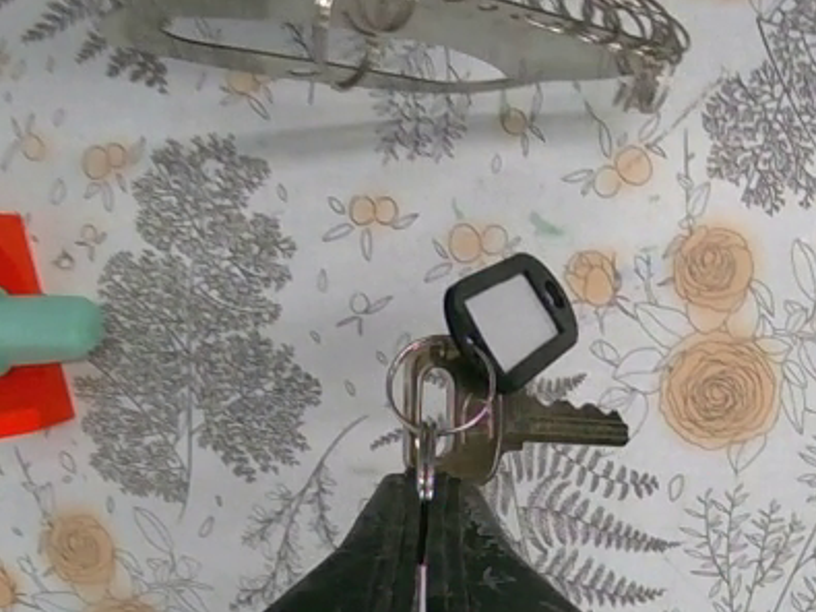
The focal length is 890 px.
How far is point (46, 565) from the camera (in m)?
0.334
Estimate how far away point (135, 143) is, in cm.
30.8
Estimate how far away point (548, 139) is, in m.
0.294
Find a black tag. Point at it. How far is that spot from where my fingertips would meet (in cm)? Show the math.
Where the fingertips would meet: pixel (437, 498), depth ≈ 14.9 cm
Black tag: pixel (509, 313), depth ≈ 16.1 cm
Forward = object depth − fingertip depth = 16.1 − 14.9 = 1.2 cm
Right of the fingertips ≈ 1.3 cm
Down from the fingertips ≈ -3.2 cm
Total distance = √(forward² + right² + down²) = √(1.2² + 1.3² + (-3.2)²) = 3.7 cm
